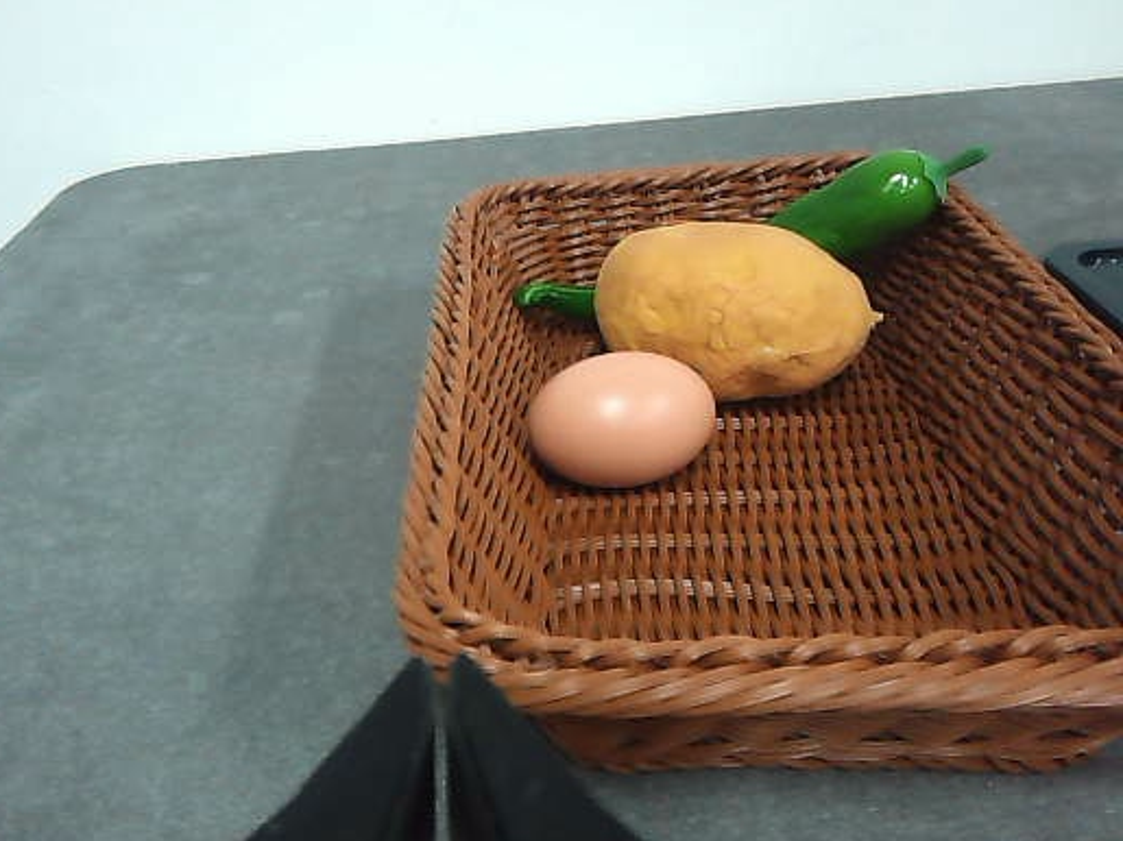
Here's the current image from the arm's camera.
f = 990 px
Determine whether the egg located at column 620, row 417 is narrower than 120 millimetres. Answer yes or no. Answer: yes
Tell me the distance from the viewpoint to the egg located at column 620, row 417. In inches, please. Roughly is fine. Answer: 12 inches
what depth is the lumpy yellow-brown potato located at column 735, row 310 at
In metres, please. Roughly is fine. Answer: 0.33 metres
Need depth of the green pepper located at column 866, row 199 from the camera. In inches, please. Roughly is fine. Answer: 14 inches
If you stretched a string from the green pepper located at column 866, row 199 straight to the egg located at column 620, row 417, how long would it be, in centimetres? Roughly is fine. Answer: 15 centimetres
